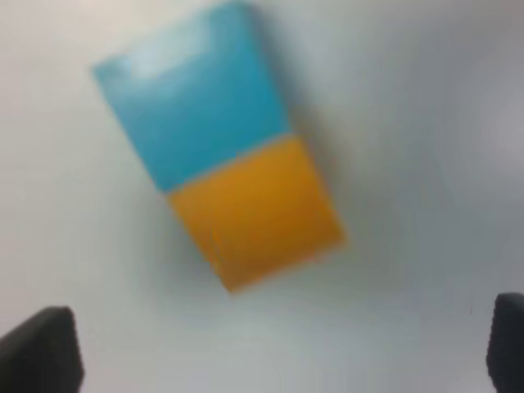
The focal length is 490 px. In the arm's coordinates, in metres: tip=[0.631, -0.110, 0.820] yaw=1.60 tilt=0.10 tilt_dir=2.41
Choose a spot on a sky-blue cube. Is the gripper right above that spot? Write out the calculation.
Sky-blue cube: at (196, 106)
Where the gripper would land: (268, 271)
Offset right in the picture ≈ -0.019 m
Offset up in the picture ≈ 0.049 m
Picture right, in the arm's axes = (cos(yaw), sin(yaw)) = (cos(1.60), sin(1.60)) = (-0.029, 1.000)
Picture up, in the arm's axes = (-sin(yaw), cos(yaw)) = (-1.000, -0.029)
Move = offset right × picture right + offset up × picture up = -0.019 × (-0.029, 1.000) + 0.049 × (-1.000, -0.029) = (-0.048, -0.020) m
Goal = tip + move = (0.631, -0.110) + (-0.048, -0.020) = (0.583, -0.130) m
Distance to move = √((-0.048)² + (-0.020)²) = 0.052 m
Lined up (within 0.02 m)? 0.052 ≥ 0.02, so no
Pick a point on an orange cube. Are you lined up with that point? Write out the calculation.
Orange cube: at (254, 214)
Where the gripper would land: (268, 271)
Offset right in the picture ≈ -0.003 m
Offset up in the picture ≈ 0.018 m
Picture right, in the arm's axes = (cos(yaw), sin(yaw)) = (cos(1.60), sin(1.60)) = (-0.029, 1.000)
Picture up, in the arm's axes = (-sin(yaw), cos(yaw)) = (-1.000, -0.029)
Move = offset right × picture right + offset up × picture up = -0.003 × (-0.029, 1.000) + 0.018 × (-1.000, -0.029) = (-0.018, -0.004) m
Goal = tip + move = (0.631, -0.110) + (-0.018, -0.004) = (0.613, -0.114) m
Distance to move = √((-0.018)² + (-0.004)²) = 0.018 m
Lined up (within 0.02 m)? 0.018 < 0.02, so yes
